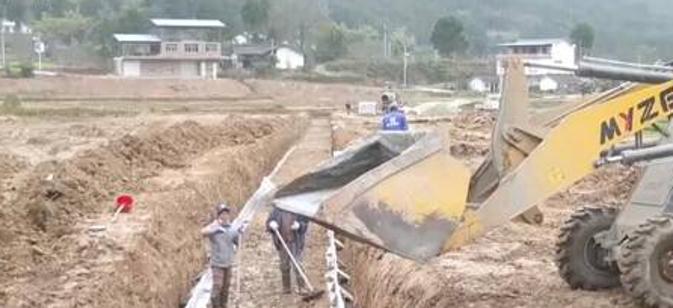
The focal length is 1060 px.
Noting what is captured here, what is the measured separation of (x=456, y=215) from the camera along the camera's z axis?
847 cm

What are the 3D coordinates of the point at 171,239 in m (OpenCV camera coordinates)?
(-2.43, 1.25, 15.78)

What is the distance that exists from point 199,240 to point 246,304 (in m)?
4.23

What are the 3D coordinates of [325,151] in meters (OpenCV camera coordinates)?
(-0.36, -0.07, 34.41)

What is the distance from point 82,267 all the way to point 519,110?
5.70 m

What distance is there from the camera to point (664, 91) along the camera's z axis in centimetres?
883

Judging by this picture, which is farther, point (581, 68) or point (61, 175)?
point (61, 175)

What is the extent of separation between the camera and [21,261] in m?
12.0

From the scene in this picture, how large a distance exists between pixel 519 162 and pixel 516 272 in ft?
7.46

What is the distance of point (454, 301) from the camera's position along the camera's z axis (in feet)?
32.8

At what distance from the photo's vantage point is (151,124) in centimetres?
3535

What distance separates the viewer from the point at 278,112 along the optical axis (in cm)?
5441

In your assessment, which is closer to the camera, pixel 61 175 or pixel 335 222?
pixel 335 222

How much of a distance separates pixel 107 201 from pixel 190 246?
202 cm

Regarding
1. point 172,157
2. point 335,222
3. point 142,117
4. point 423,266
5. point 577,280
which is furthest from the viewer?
point 142,117

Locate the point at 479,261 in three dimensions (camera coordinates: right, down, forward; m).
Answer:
(1.60, 1.21, 11.87)

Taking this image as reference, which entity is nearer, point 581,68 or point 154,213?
point 581,68

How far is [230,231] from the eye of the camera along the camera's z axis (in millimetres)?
12627

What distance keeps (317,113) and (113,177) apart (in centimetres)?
3664

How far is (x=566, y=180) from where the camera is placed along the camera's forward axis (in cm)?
859

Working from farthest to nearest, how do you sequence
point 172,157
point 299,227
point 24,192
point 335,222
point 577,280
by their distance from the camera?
1. point 172,157
2. point 24,192
3. point 299,227
4. point 577,280
5. point 335,222

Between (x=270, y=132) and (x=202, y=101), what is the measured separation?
27412mm

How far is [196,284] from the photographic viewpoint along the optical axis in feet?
49.3
